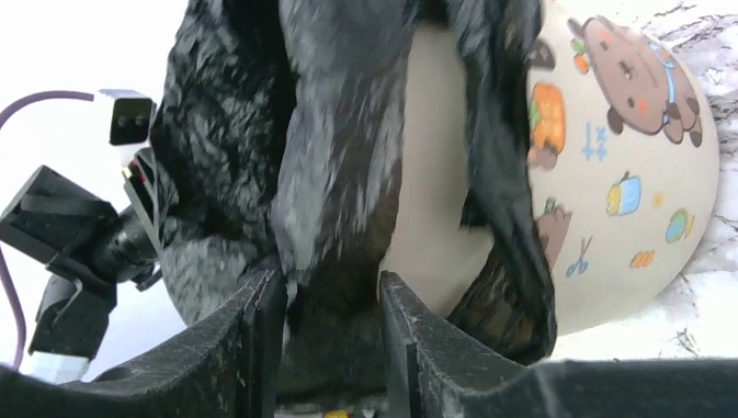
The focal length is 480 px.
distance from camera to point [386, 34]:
134 mm
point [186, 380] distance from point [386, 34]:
105 mm
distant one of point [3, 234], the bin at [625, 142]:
point [3, 234]
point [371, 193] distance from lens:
136 mm
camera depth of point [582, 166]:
186 mm
